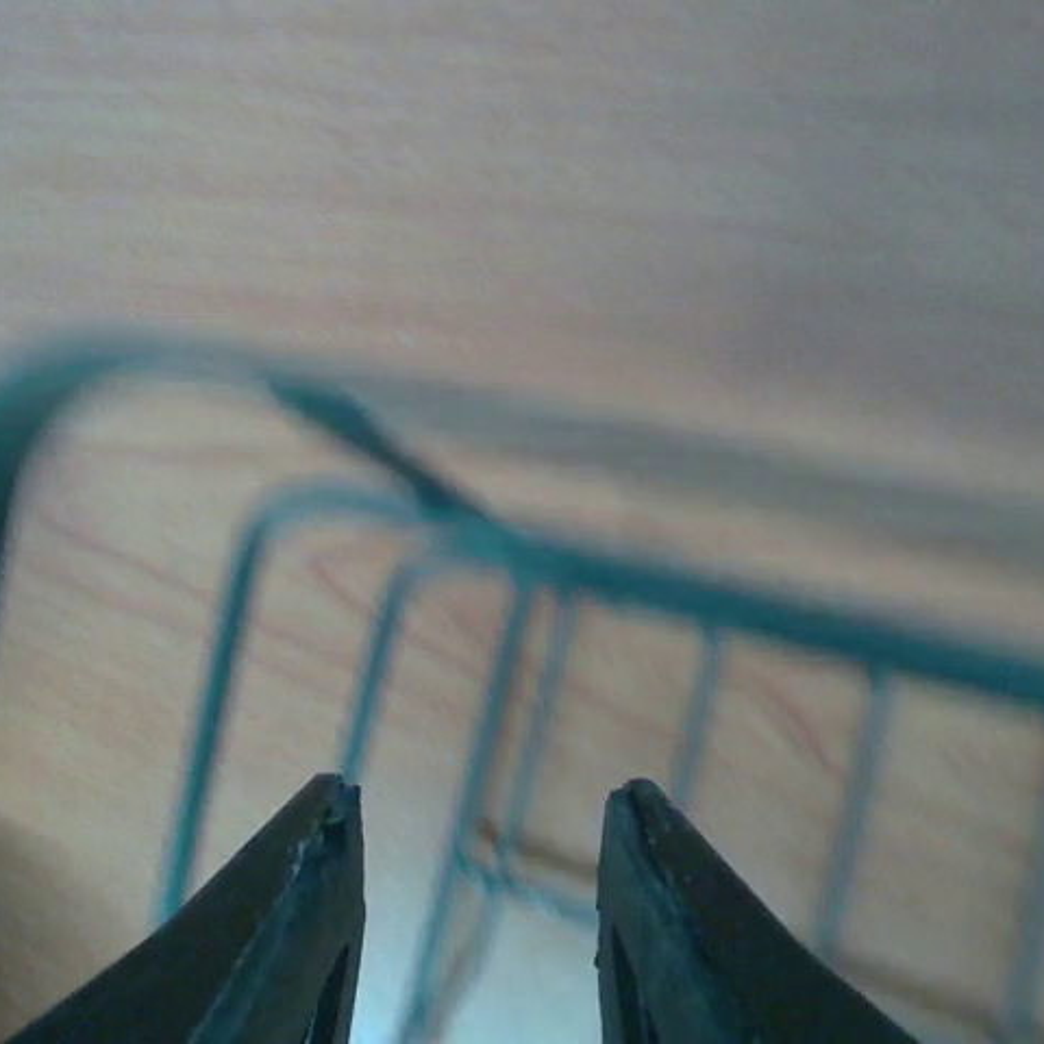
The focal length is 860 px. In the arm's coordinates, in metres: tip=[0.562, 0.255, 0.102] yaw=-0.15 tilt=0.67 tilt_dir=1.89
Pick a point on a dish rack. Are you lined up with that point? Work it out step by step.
Dish rack: pixel (394, 501)
Going straight down, the gripper lands at: (626, 718)
Gap right in the picture: about -0.051 m
Gap up in the picture: about 0.047 m
Picture right, in the arm's axes = (cos(yaw), sin(yaw)) = (cos(-0.15), sin(-0.15)) = (0.989, -0.149)
Picture up, in the arm's axes = (-sin(yaw), cos(yaw)) = (0.149, 0.989)
Move = gap right * picture right + gap up * picture up = -0.051 * (0.989, -0.149) + 0.047 * (0.149, 0.989) = (-0.043, 0.054) m
New position = tip + move = (0.562, 0.255) + (-0.043, 0.054) = (0.519, 0.309) m
Length of the move = sqrt((-0.043)^2 + 0.054^2) = 0.069 m
Lined up (within 0.02 m)? 0.069 >= 0.02, so no
